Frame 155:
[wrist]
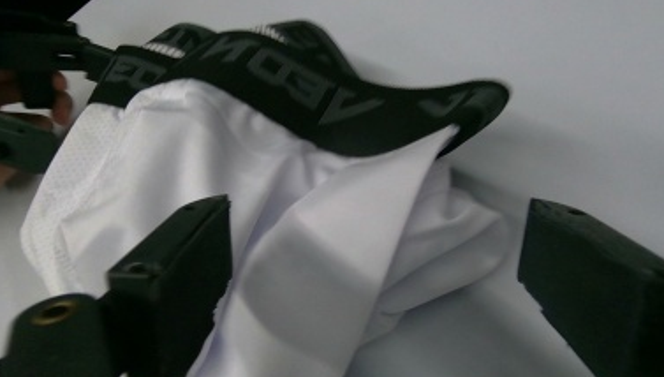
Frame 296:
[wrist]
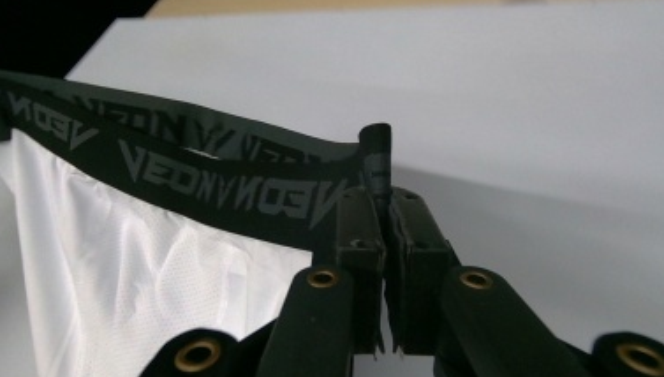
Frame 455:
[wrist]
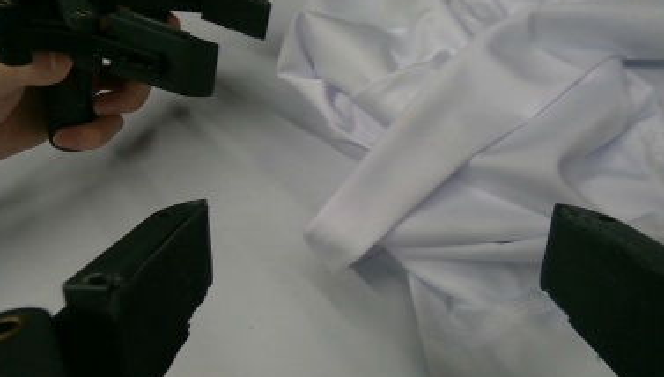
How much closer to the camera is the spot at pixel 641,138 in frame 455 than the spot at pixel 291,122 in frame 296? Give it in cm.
14.0cm
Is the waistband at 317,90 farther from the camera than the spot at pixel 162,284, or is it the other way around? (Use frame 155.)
The waistband at 317,90
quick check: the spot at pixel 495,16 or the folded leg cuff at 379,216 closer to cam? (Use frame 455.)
The folded leg cuff at 379,216
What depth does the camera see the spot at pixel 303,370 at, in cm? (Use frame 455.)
About 15.4cm
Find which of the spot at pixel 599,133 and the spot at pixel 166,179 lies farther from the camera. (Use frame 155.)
The spot at pixel 599,133
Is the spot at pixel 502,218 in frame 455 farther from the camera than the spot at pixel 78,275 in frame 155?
Yep
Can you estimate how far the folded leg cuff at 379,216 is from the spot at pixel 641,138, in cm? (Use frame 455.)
About 11.8cm
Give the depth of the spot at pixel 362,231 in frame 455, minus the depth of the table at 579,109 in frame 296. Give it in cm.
-5.5cm
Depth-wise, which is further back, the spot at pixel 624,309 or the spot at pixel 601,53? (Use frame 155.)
The spot at pixel 601,53
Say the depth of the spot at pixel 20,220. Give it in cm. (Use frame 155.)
About 26.3cm
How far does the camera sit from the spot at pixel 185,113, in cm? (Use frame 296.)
About 22.1cm
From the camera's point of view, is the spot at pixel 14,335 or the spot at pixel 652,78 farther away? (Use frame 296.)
The spot at pixel 14,335
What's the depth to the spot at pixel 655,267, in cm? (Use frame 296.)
About 16.0cm
